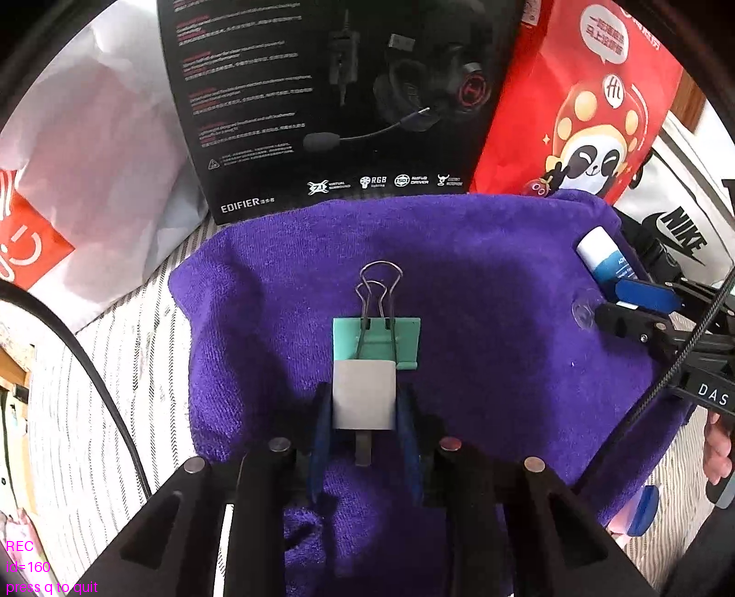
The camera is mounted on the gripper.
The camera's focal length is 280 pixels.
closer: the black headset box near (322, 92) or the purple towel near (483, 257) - The black headset box.
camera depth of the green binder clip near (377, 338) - 12.9 cm.
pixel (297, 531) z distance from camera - 8.4 cm.
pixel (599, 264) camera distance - 16.7 cm.
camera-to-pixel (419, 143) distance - 16.5 cm.
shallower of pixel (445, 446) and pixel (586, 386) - Pixel (445, 446).
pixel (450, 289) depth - 16.3 cm.
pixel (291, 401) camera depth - 12.7 cm.
